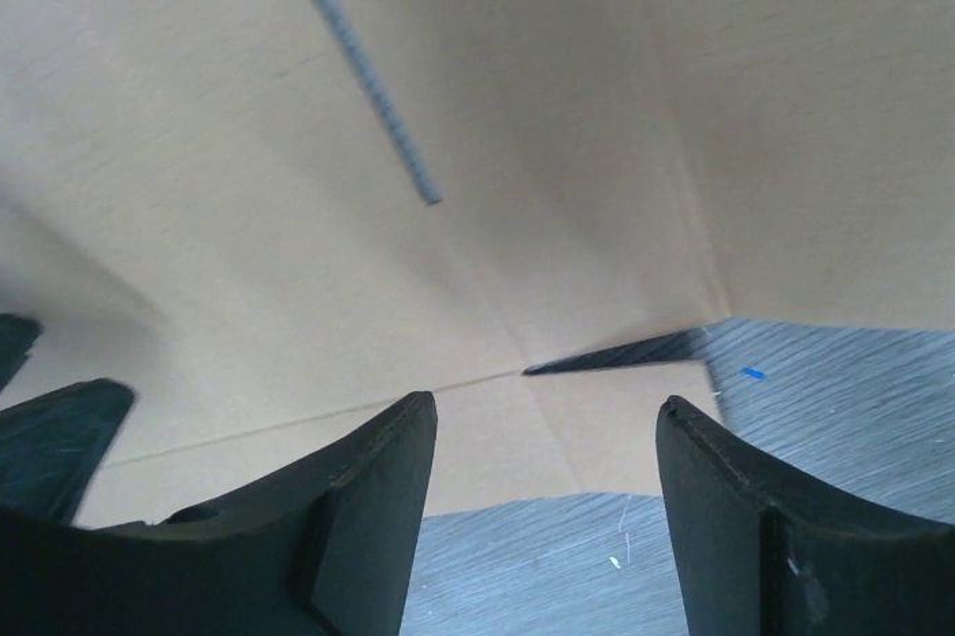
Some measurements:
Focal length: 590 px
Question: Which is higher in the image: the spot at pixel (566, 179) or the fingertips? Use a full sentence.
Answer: The spot at pixel (566, 179) is higher in the image.

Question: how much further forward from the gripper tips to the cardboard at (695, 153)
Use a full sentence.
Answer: Looking down the gripper's axis, the fingertips are behind the cardboard at (695, 153) by 4.2 centimetres.

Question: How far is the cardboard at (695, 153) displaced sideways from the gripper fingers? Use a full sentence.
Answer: Centering the tool tip on the cardboard at (695, 153) calls for a sideways translation of 3.7 centimetres to the right.

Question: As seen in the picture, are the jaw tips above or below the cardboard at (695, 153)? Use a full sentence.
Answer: The jaw tips appear below the cardboard at (695, 153) in the picture.

